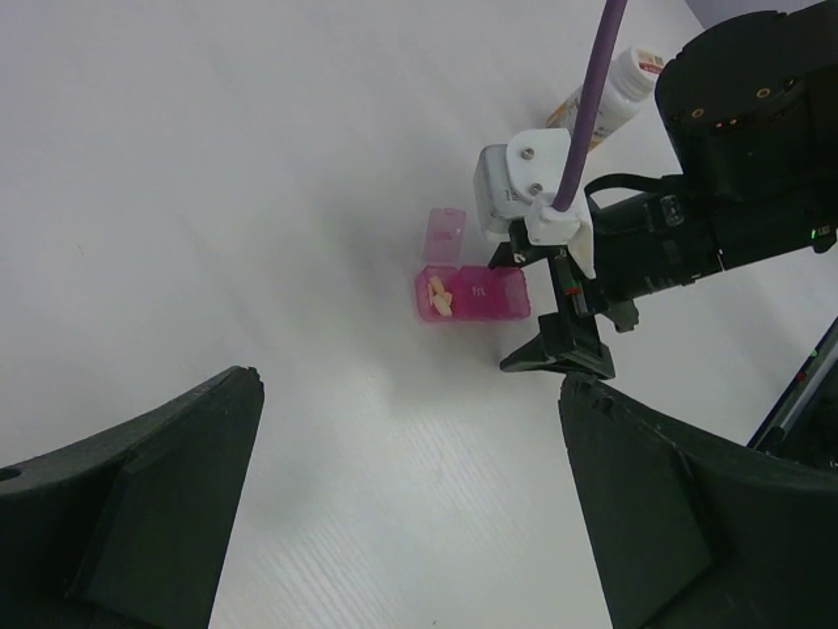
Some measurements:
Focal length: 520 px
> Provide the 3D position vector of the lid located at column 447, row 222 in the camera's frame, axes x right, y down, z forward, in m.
0.019, -0.066, 0.357
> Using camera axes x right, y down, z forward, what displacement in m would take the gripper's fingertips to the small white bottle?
0.168, -0.206, 0.239
